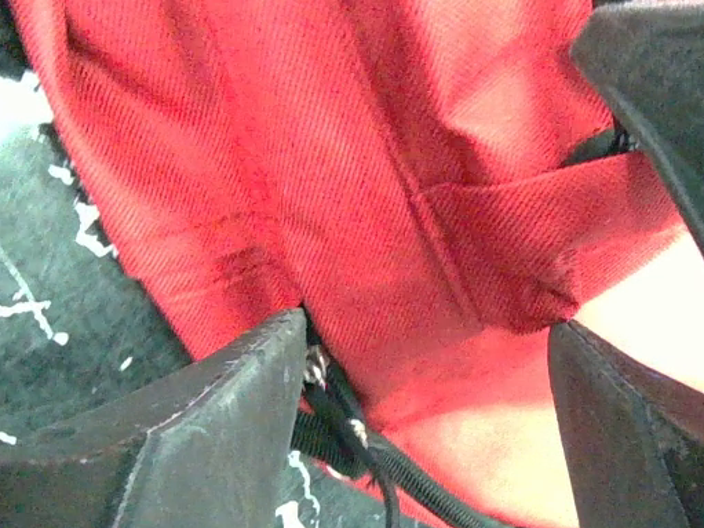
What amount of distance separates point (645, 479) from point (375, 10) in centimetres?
9.7

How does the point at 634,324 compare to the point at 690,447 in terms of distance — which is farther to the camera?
the point at 634,324

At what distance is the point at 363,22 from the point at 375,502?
7.04 inches

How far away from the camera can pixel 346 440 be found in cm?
18.1

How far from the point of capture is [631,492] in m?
0.082

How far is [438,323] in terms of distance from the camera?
153 millimetres

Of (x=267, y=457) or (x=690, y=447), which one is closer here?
(x=690, y=447)

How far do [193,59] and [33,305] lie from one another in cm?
7.2

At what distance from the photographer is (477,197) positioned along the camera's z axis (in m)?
0.124

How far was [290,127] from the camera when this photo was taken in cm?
13.6

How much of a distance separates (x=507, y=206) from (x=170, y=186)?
84 mm

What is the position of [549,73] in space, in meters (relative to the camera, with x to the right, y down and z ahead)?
(0.042, -0.040, 0.121)

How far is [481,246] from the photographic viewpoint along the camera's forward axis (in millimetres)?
132

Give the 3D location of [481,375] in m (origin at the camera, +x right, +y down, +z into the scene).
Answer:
(0.039, 0.033, 0.173)

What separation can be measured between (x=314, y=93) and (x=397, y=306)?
0.181 ft

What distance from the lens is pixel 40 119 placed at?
0.501 ft

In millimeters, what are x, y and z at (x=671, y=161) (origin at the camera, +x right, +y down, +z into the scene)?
(57, -18, 99)

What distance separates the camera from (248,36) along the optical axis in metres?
0.131

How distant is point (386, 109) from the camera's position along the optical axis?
0.423 ft

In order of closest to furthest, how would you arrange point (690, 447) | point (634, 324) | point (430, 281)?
point (690, 447)
point (430, 281)
point (634, 324)

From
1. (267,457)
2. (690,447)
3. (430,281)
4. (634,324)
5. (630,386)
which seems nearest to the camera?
(690,447)

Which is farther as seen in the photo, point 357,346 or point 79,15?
point 357,346

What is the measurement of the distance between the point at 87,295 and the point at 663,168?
141 mm
